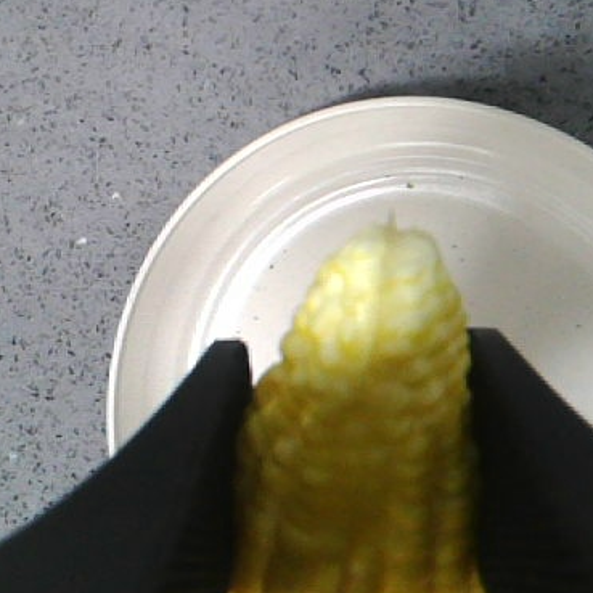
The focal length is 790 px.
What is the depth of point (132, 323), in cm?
24.8
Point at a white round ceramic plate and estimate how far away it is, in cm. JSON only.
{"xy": [569, 261], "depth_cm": 22.6}
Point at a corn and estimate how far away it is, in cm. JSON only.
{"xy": [355, 474], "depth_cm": 9.9}
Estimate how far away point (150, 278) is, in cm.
24.8
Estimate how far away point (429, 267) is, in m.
0.11
